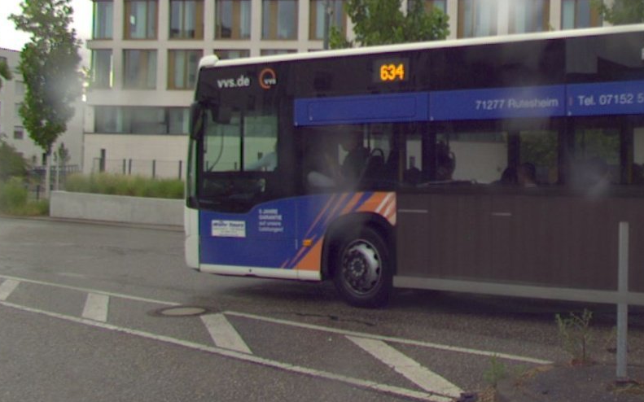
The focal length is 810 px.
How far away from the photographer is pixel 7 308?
9.62 metres

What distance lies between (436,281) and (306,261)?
1604mm

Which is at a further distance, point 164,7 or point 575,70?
point 164,7

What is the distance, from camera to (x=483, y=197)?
804 cm

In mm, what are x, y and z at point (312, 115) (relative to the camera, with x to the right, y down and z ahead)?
(-95, -950, 9221)

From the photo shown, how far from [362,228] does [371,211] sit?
0.23 meters

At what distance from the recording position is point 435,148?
29.2 feet

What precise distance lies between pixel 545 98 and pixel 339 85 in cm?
241

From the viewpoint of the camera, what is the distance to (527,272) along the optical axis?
781cm

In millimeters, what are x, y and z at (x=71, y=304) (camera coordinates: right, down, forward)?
(-2850, 1154, 9850)

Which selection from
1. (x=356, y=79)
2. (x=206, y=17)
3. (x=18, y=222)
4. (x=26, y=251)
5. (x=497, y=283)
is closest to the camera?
(x=497, y=283)

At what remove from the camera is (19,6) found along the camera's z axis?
26.8m

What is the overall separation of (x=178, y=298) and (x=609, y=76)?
583 cm

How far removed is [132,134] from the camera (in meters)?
57.1

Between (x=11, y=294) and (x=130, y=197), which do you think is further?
(x=130, y=197)

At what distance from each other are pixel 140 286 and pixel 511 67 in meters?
5.91

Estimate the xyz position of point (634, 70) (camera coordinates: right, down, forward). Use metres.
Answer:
(2.90, -1.17, 7.19)

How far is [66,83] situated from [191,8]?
30.2 meters

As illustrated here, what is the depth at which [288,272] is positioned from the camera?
9.36 metres

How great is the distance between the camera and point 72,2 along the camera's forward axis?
88.1ft

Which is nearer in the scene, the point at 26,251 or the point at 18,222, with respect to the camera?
the point at 26,251

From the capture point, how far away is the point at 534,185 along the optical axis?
9.41m

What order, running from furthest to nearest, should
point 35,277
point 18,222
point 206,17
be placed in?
point 206,17 > point 18,222 > point 35,277
